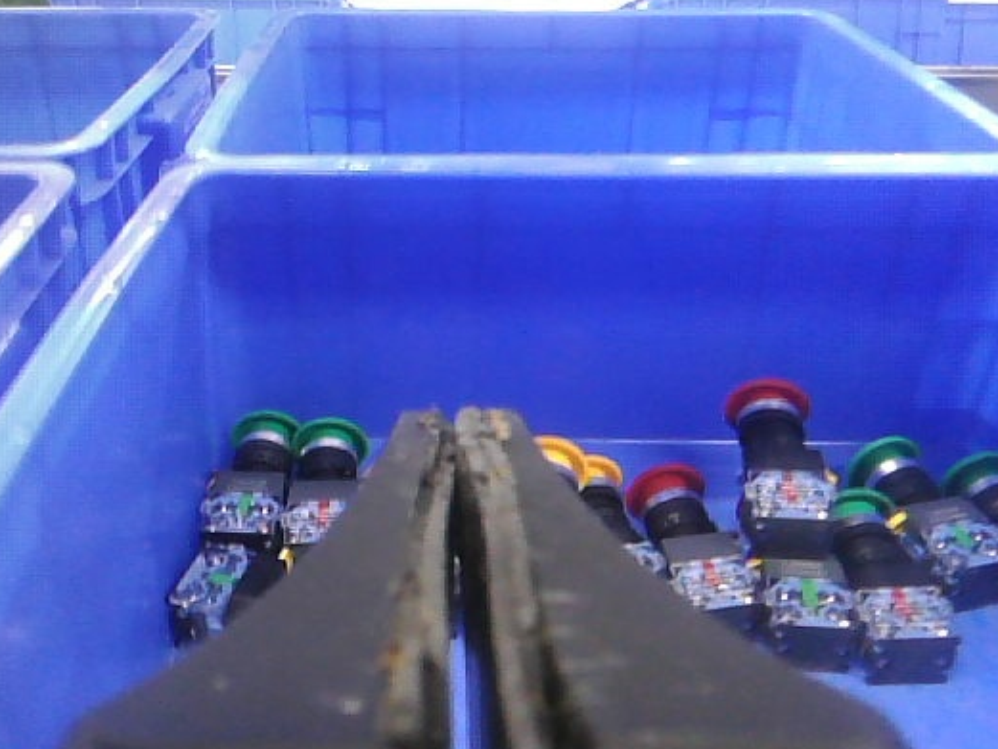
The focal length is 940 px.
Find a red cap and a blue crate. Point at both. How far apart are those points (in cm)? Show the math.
Red cap: pixel (669, 476), depth: about 44.9 cm
Blue crate: pixel (341, 83), depth: about 74.1 cm
Gap in the image plane: about 30.8 cm
Depth gap = 74.1 - 44.9 = 29.2 cm
Distance = sqrt(gap in the image plane^2 + depth gap^2) = sqrt(30.8^2 + 29.2^2) = 42.4 cm
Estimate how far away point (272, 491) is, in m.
0.433
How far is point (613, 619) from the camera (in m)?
0.067
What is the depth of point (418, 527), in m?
0.086
